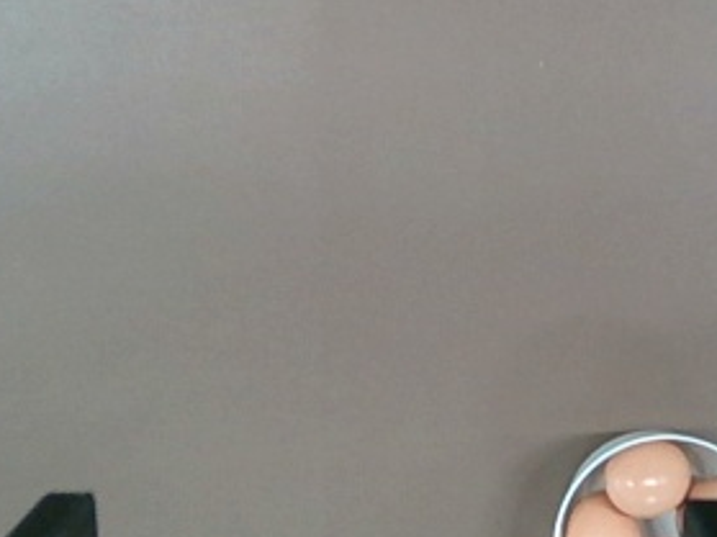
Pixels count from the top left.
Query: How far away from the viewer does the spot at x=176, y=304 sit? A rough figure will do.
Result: ~58 cm.
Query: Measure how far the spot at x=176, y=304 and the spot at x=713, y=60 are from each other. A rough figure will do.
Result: ~33 cm.
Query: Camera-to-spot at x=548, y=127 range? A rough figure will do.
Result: ~54 cm.
